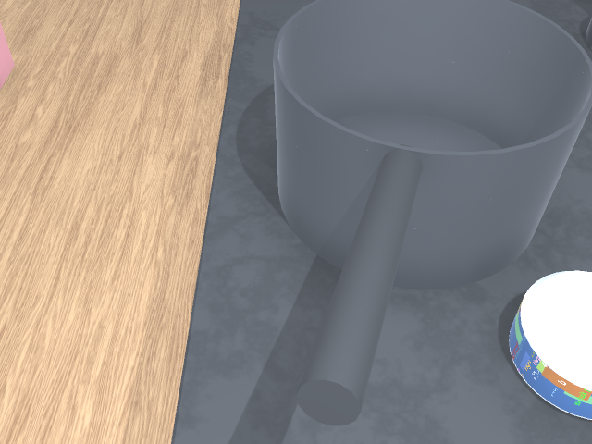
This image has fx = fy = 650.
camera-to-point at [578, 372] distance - 33.9 cm
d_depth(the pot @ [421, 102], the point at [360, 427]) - 19.0 cm
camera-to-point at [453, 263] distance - 40.4 cm
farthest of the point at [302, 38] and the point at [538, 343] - the point at [302, 38]
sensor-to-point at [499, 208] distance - 37.5 cm
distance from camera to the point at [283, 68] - 43.9 cm
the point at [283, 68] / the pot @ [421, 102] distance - 15.4 cm
